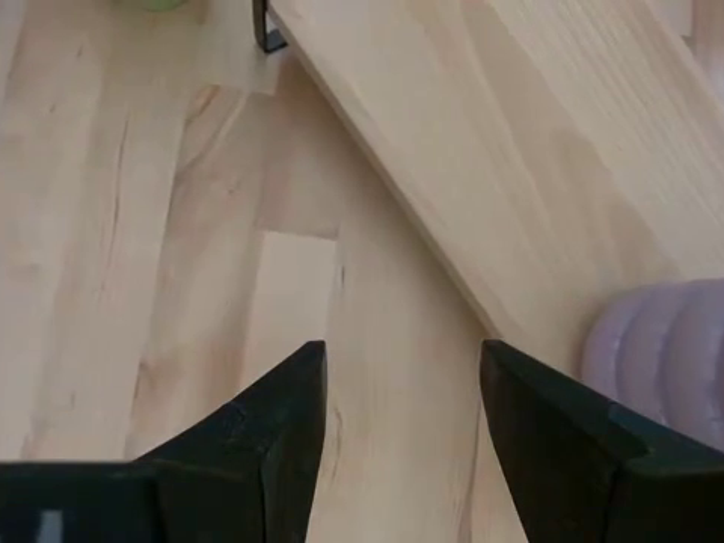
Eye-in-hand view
### Camera distance of the spot at <338, 487> in meters?
0.254 m.

### What is the distance between the camera and the spot at <288, 474> in meters?
0.072 m.

### What is the distance between the camera and the spot at <481, 67> in meters?
0.256 m.

### How far is the spot at <71, 441> from the spot at <288, 474> in meters?
0.215 m.

### What depth does the camera see the spot at <67, 368> at in meters?
0.240 m.

